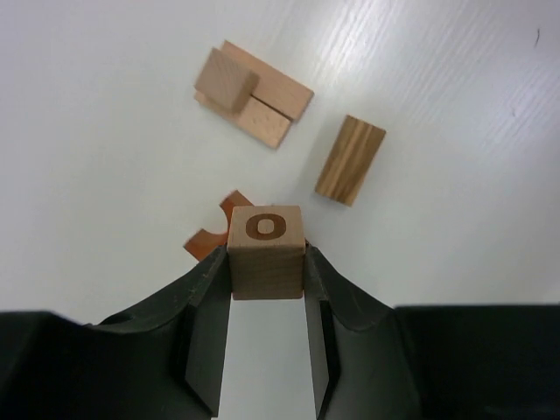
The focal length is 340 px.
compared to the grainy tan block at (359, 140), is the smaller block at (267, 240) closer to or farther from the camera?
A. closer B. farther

A

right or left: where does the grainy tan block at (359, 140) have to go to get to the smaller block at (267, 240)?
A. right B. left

B

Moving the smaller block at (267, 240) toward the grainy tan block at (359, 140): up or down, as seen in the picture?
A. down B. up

B

